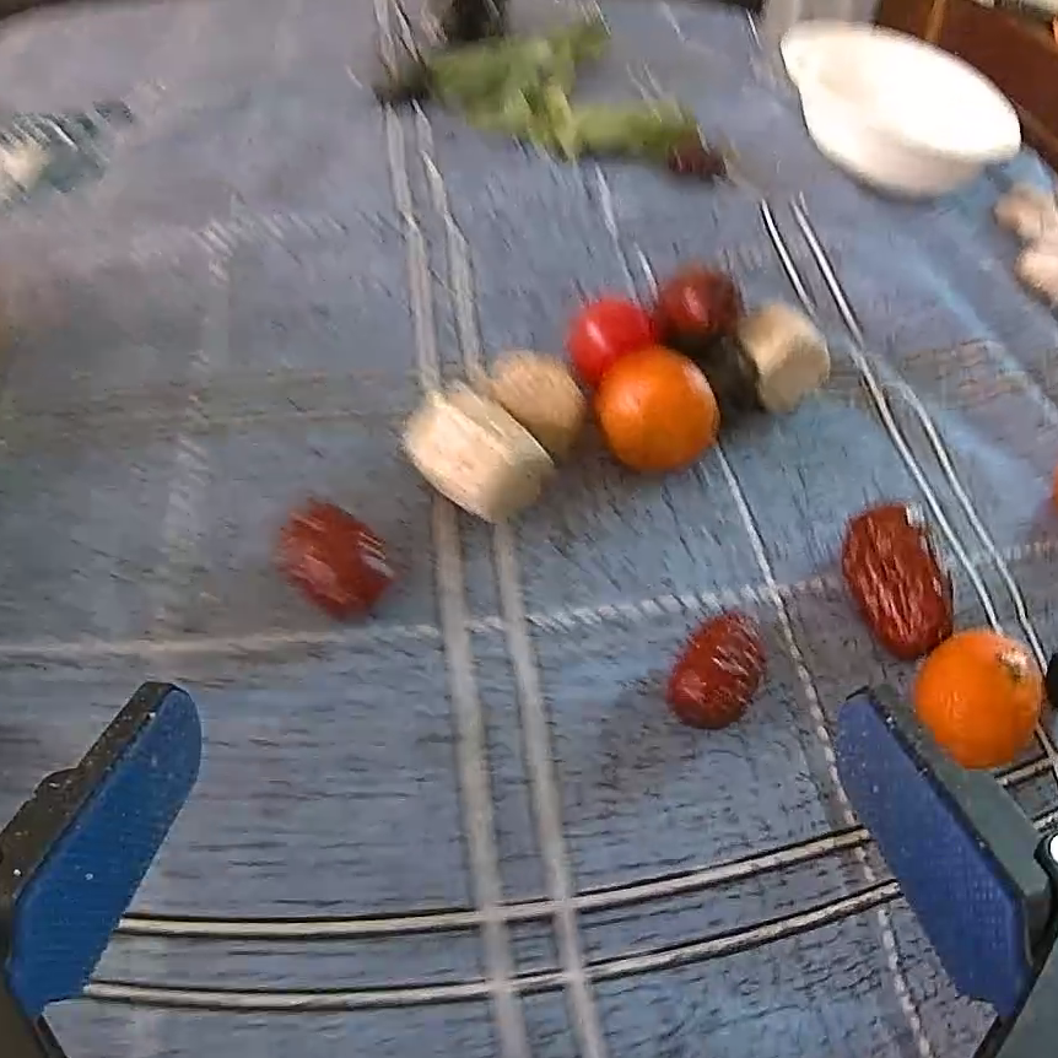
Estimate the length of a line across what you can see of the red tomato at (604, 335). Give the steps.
Real span ≈ 2.8 cm
Endpoints: (568, 363), (642, 307)
Span in pixels = √((642 - 568)² + (363 - 307)²) = 93 px
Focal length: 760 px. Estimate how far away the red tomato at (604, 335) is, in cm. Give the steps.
Distance = focal length × real span / span in pixels = 760 × 2.8 / 93 = 22.9 cm
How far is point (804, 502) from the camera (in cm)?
21.4
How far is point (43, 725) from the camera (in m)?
0.144
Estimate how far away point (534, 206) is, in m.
0.297
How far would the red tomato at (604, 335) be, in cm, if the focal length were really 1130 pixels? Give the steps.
Distance = focal length × real span / span in pixels = 1130 × 2.8 / 93 = 34.0 cm
